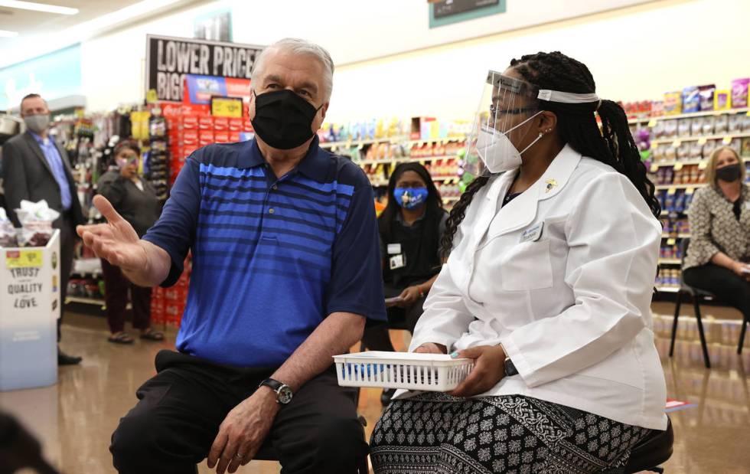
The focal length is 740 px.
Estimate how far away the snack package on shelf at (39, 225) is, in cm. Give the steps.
Edges: (41, 200), (41, 245)
Actual size ~ 28.5 cm
Apparent size = 245 - 200 = 45 px
Distance from the camera = focal length * actual size / apparent size = 740 * 28.5 / 45 = 468.7 cm
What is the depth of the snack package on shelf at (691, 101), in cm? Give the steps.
Edges: (691, 86), (691, 112)
Actual size ~ 30.1 cm
Apparent size = 112 - 86 = 26 px
Distance from the camera = focal length * actual size / apparent size = 740 * 30.1 / 26 = 856.7 cm
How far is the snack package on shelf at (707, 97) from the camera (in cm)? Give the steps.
Edges: (706, 84), (708, 110)
Actual size ~ 29.2 cm
Apparent size = sqrt((708 - 706)**2 + (110 - 84)**2) = 26 px
Distance from the camera = focal length * actual size / apparent size = 740 * 29.2 / 26 = 831.1 cm
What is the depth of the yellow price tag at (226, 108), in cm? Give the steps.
Edges: (210, 106), (243, 108)
Actual size ~ 32.3 cm
Apparent size = sqrt((243 - 210)**2 + (108 - 106)**2) = 33 px
Distance from the camera = focal length * actual size / apparent size = 740 * 32.3 / 33 = 724.3 cm
